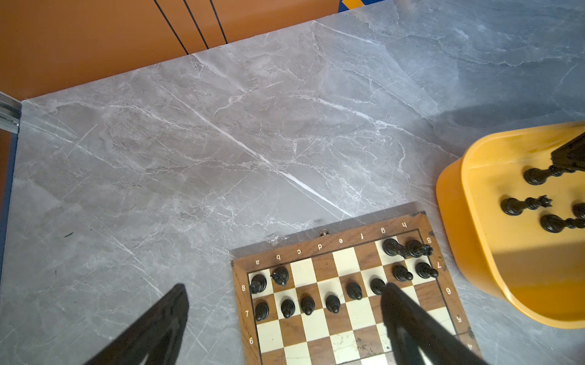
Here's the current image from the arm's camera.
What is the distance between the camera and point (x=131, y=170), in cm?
approx. 30.6 centimetres

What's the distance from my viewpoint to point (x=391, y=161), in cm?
approx. 27.7 centimetres

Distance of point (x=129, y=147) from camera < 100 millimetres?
no

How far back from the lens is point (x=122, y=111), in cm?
approx. 33.2 centimetres

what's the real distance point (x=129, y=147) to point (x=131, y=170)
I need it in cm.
approx. 3.6 centimetres

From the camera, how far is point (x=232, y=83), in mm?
approx. 328 millimetres

